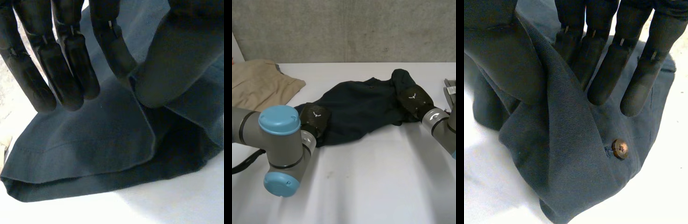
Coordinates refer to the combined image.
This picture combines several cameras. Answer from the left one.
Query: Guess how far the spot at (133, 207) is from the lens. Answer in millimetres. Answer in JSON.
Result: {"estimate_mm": 156}
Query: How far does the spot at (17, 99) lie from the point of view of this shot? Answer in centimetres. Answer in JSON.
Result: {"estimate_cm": 58.6}
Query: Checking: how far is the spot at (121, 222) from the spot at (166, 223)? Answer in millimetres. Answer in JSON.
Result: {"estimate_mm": 35}
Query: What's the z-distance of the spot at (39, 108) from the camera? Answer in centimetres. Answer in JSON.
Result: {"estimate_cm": 12.1}
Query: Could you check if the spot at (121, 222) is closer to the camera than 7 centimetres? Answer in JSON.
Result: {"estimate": false}
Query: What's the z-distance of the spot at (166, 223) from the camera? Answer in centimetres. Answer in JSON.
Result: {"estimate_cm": 13.7}
